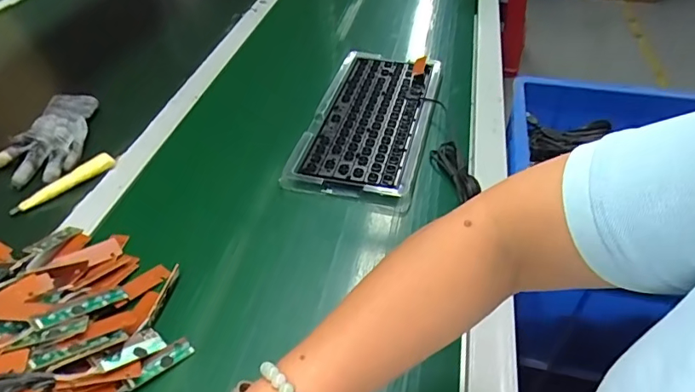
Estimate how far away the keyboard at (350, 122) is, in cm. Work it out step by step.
Edges: (374, 54), (339, 196)
Actual size parallel to the image plane ~ 20.2 cm
Apparent size = sqrt((374 - 339)**2 + (196 - 54)**2) = 146 px
Focal length ~ 480 px
Depth = focal length * actual size / apparent size = 480 * 20.2 / 146 = 66.4 cm
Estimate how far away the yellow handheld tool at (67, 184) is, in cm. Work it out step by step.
Edges: (9, 212), (113, 156)
Actual size parallel to the image plane ~ 14.0 cm
Apparent size = sqrt((113 - 9)**2 + (212 - 156)**2) = 118 px
Depth = focal length * actual size / apparent size = 480 * 14.0 / 118 = 56.9 cm
